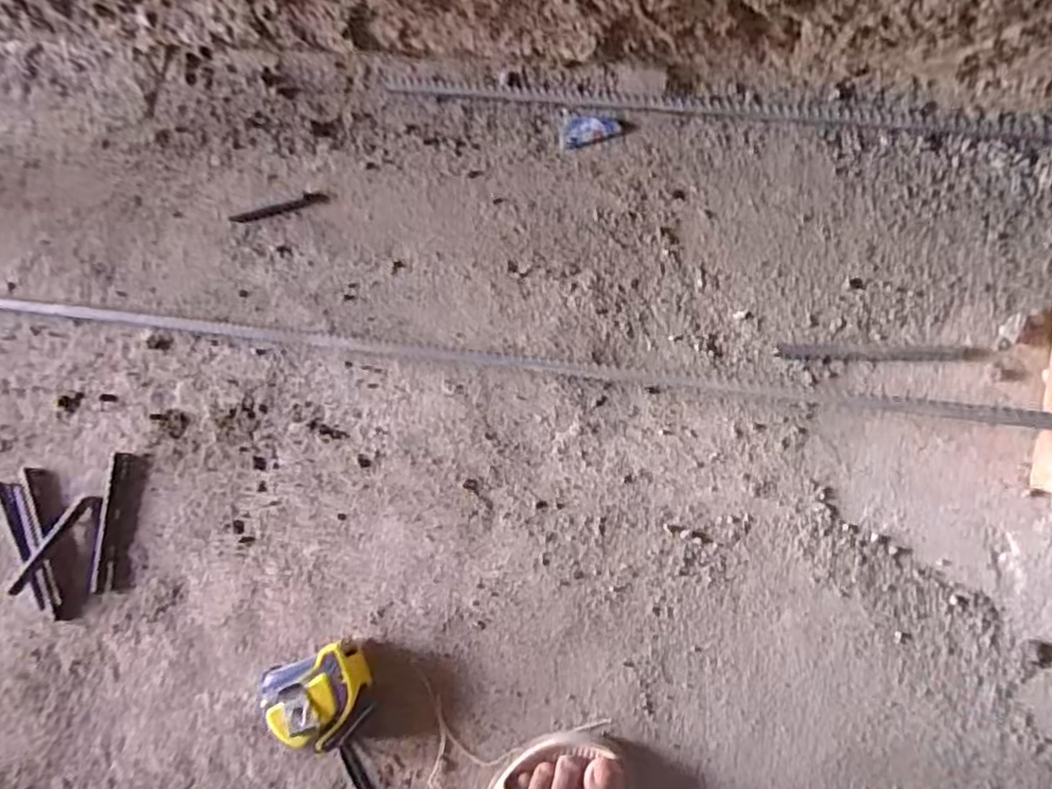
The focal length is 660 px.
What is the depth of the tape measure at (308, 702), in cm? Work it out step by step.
Edge pixels: (259, 687), (371, 687)
Actual size: about 8.4 cm
Size in the image = 371 - 259 = 112 px
Distance = focal length * actual size / size in the image = 660 * 8.4 / 112 = 49.5 cm
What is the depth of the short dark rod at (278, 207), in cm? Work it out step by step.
Edge pixels: (231, 222), (326, 194)
Actual size: about 8.0 cm
Size in the image = sqrt((326 - 231)^2 + (222 - 194)^2) = 99 px
Distance = focal length * actual size / size in the image = 660 * 8.0 / 99 = 53.3 cm
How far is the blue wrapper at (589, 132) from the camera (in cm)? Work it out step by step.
Edge pixels: (560, 135), (625, 126)
Actual size: about 4.8 cm
Size in the image = sqrt((625 - 560)^2 + (135 - 126)^2) = 66 px
Distance = focal length * actual size / size in the image = 660 * 4.8 / 66 = 48.0 cm
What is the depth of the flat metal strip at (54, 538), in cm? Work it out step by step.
Edge pixels: (91, 496), (7, 594)
Actual size: about 10.8 cm
Size in the image = sqrt((91 - 7)^2 + (594 - 496)^2) = 129 px
Distance = focal length * actual size / size in the image = 660 * 10.8 / 129 = 55.3 cm
